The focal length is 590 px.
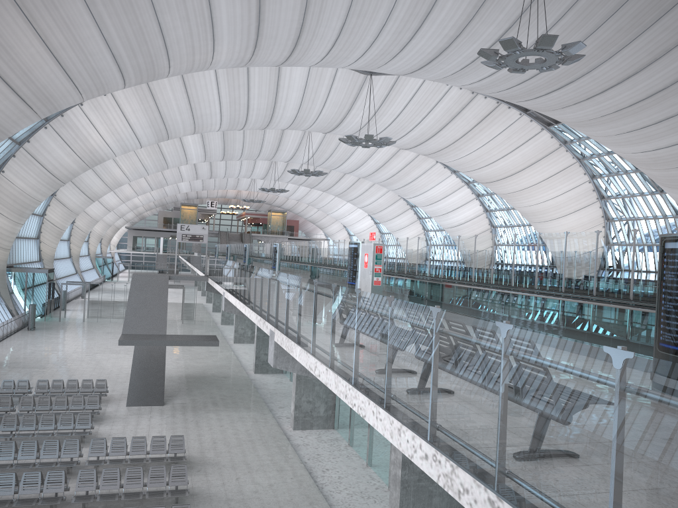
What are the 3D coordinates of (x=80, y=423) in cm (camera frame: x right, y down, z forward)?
(-826, 540, 1875)

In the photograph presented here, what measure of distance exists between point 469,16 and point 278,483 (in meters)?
21.7

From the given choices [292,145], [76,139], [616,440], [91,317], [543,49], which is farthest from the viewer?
[292,145]

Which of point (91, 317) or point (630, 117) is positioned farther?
point (91, 317)

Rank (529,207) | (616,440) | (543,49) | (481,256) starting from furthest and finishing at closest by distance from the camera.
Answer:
(529,207) → (543,49) → (481,256) → (616,440)

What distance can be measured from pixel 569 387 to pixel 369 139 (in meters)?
37.0

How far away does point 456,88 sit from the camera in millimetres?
42938

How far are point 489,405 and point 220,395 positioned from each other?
2341 centimetres

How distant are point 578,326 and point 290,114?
38.1 metres

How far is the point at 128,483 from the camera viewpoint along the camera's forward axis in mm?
14358

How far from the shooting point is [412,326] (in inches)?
196

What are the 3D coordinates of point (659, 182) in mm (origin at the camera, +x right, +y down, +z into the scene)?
(21720, -4864, 39755)

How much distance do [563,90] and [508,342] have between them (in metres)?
32.7

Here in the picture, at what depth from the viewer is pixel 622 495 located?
8.70 feet

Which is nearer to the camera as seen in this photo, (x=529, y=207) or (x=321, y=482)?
(x=321, y=482)

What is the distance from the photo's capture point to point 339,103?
4416cm

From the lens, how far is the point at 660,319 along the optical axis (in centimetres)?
683

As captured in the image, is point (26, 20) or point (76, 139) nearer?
point (26, 20)

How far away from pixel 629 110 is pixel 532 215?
22.5 metres

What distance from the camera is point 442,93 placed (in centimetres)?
4345

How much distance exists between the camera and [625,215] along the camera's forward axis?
160ft

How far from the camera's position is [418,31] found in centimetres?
2789

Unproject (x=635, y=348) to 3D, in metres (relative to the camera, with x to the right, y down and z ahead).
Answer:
(4.40, 1.40, 8.71)
